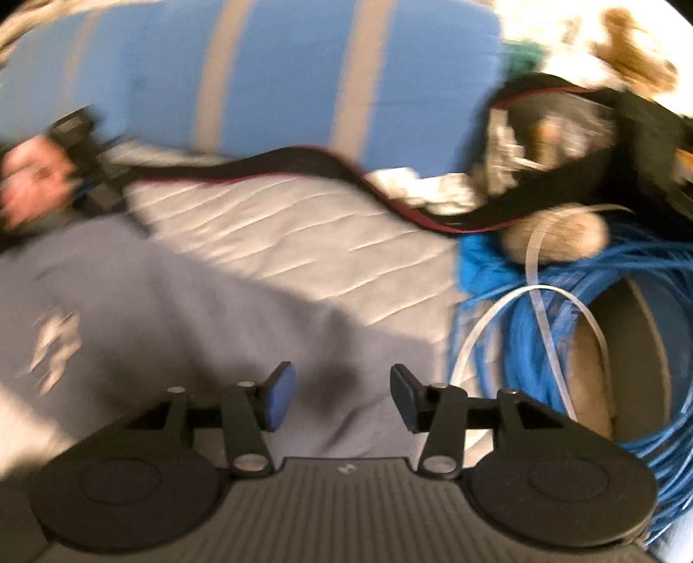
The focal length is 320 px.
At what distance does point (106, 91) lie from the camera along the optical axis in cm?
39.0

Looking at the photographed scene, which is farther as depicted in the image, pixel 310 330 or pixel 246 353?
pixel 310 330

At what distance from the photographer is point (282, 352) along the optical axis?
0.223 metres

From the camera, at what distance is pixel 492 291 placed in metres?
0.324

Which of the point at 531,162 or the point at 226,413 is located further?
the point at 531,162

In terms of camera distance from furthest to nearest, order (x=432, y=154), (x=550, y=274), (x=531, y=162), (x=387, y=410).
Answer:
(x=432, y=154), (x=531, y=162), (x=550, y=274), (x=387, y=410)

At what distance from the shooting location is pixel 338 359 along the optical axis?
226 mm

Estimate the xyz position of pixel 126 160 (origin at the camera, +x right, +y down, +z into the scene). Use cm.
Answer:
(-36.6, -22.4, 41.7)

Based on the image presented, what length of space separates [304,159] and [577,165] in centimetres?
33.9

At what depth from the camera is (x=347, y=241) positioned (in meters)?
0.345

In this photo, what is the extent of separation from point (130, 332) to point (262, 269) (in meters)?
0.139

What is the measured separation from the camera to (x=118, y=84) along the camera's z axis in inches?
15.38

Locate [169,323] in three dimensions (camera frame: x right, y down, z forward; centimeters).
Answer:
(-13.6, 2.3, 22.3)

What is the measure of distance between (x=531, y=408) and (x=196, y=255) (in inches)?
12.72

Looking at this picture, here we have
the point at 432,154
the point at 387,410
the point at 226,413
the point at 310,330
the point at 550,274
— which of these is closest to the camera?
the point at 226,413

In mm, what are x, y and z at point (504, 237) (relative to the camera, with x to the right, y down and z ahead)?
(187, -66, 340)

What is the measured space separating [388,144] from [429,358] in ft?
0.952

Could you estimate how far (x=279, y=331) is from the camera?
0.780 feet

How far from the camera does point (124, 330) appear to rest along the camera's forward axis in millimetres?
214

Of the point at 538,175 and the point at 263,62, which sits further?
the point at 263,62

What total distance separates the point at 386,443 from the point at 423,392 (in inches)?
4.25

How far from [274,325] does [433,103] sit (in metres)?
0.345

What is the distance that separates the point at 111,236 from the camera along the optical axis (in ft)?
0.883
